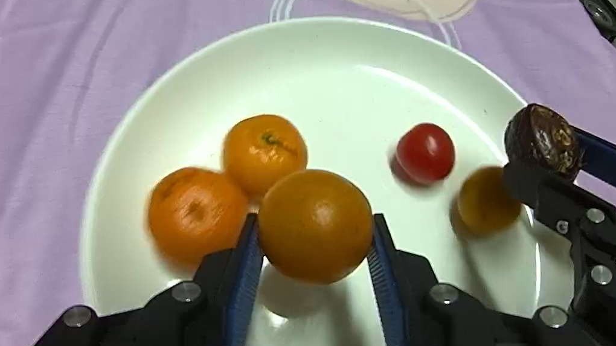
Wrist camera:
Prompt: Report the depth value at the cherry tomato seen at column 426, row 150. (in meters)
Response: 0.182 m.

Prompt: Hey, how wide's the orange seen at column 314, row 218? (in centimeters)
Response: Somewhere near 3.4 cm.

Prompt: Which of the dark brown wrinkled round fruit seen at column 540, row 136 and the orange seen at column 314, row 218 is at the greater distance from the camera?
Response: It's the dark brown wrinkled round fruit.

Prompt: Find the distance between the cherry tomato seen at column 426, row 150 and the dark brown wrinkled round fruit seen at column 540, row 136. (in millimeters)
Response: roughly 61 mm

